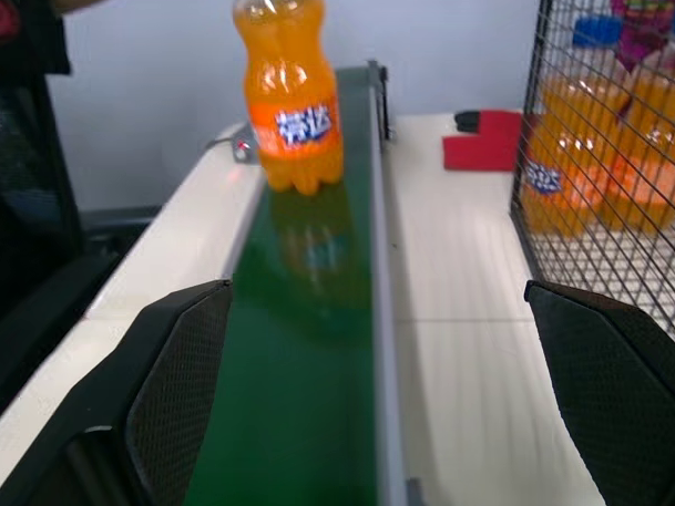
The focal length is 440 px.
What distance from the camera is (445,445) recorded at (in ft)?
0.746

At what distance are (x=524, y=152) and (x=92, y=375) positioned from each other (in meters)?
0.345

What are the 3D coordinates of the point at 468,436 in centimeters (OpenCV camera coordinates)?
(6.9, 9.8, 23.0)

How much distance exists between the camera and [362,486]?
0.148 meters

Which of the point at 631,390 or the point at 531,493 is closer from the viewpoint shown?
the point at 631,390

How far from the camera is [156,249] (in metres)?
0.423

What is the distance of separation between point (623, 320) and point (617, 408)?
0.014 meters

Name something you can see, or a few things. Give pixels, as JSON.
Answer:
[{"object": "red box", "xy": [488, 140]}, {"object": "green belt", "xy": [316, 354]}]

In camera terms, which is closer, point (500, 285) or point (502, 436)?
point (502, 436)

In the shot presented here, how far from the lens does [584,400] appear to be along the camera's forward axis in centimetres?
7.8

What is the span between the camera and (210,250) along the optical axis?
1.314ft

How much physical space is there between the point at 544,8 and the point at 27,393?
0.430 meters

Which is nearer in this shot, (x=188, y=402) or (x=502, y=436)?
(x=188, y=402)

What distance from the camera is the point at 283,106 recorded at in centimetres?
29.2

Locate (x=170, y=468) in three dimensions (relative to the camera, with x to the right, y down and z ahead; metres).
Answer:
(-0.025, 0.032, 0.064)

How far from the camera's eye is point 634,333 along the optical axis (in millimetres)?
69

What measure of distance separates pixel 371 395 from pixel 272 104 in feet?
0.666

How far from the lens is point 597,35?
266mm
